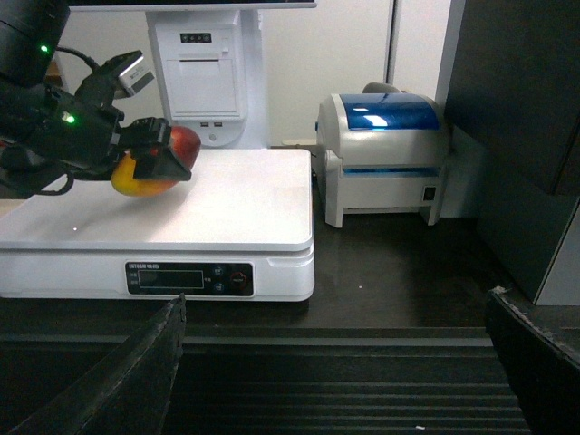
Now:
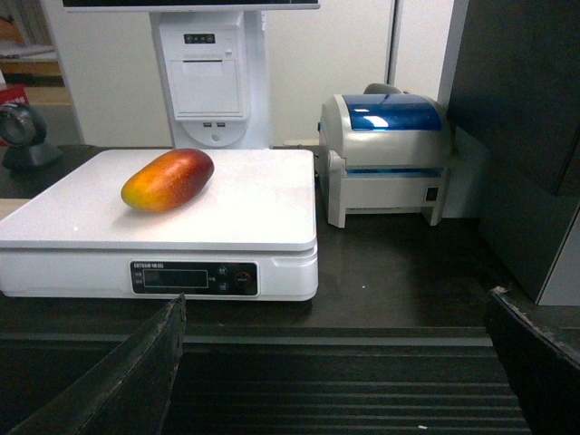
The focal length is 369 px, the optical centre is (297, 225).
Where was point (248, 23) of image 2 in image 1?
[245, 22]
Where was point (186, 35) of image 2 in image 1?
[182, 35]
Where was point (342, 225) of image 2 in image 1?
[339, 225]
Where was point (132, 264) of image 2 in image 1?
[127, 264]
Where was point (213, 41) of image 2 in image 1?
[209, 40]
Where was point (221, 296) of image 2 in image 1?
[216, 297]
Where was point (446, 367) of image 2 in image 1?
[443, 367]
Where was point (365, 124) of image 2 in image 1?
[363, 123]
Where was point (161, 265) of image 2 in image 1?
[156, 266]
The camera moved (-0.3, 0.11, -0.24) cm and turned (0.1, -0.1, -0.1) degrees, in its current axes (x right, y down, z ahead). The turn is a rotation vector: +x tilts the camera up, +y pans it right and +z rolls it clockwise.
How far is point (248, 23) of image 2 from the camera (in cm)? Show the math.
Match in image 1: (245, 22)
Lens distortion: small
Without the rotation = (245, 22) rotated by (-0.1, 0.1, 0.1) degrees = (246, 23)
Parallax in x = 246 - 248 = -2 px, too small to triangulate
Depth ~ 57.4 cm
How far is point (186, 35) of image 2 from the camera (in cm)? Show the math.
Match in image 1: (182, 35)
Lens distortion: small
Without the rotation = (182, 35) rotated by (-0.1, 0.1, 0.1) degrees = (183, 36)
Parallax in x = 183 - 186 = -3 px, too small to triangulate
Depth ~ 55.9 cm
